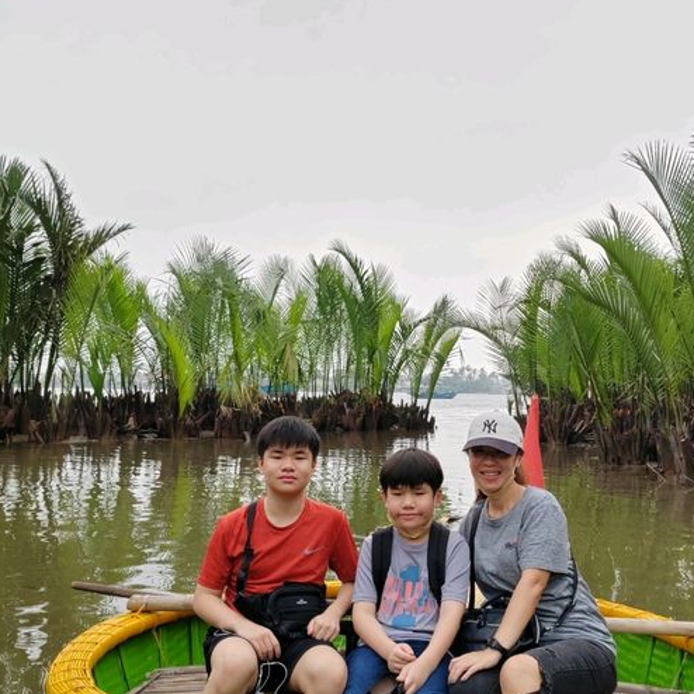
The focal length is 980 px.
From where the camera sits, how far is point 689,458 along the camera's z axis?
10.4 metres

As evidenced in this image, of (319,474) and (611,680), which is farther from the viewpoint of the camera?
(319,474)

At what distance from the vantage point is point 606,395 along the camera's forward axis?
15204 mm

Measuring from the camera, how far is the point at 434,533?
2876mm

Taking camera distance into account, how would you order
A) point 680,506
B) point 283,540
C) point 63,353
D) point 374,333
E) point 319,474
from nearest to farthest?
1. point 283,540
2. point 680,506
3. point 319,474
4. point 63,353
5. point 374,333

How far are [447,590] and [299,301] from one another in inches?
677

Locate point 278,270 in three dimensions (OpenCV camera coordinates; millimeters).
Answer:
(-1460, -1641, 21128)

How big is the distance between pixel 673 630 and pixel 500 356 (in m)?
16.4

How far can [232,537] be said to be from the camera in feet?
10.1

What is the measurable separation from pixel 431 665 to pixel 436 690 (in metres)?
0.07

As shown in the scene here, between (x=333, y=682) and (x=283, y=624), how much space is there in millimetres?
393

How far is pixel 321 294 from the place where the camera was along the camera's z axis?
66.8 ft

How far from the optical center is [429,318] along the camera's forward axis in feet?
69.9

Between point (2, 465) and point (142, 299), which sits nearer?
point (2, 465)

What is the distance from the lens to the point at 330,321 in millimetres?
20851

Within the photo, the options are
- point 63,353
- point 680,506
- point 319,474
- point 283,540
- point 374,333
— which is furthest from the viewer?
point 374,333

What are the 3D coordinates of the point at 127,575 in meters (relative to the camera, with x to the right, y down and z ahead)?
(-1.29, 1.34, 5.71)

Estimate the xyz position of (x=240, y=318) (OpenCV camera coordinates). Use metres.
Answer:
(-1.98, -0.53, 18.38)

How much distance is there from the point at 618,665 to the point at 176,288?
634 inches

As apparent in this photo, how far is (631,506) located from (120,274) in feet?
33.7

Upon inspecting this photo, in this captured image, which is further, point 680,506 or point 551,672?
point 680,506

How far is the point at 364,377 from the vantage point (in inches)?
838

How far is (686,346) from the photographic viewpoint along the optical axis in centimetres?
1011
